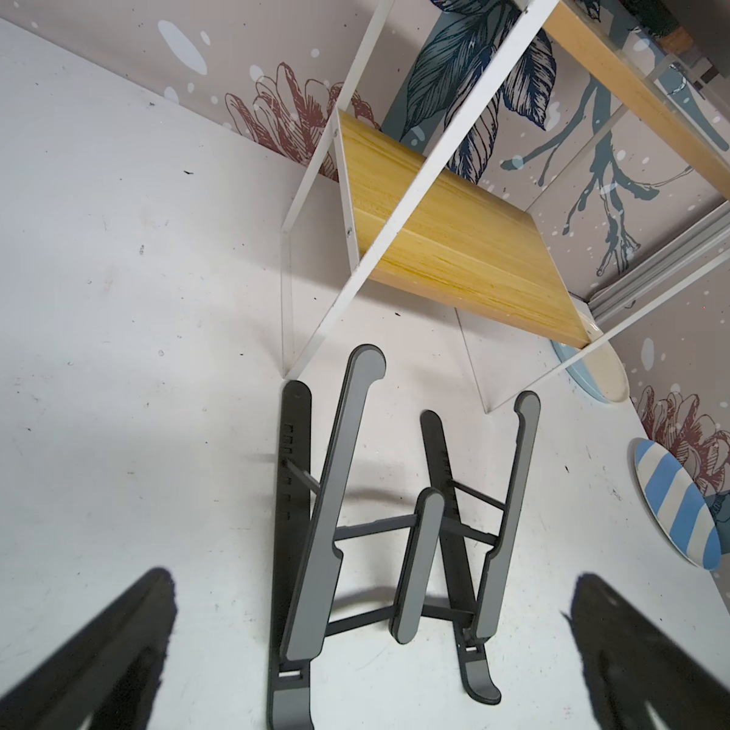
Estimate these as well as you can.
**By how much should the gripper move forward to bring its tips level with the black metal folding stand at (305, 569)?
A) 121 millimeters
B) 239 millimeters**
A

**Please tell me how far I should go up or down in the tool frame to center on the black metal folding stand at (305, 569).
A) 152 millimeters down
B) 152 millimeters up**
A

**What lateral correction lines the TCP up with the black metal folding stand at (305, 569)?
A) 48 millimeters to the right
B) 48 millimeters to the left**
B

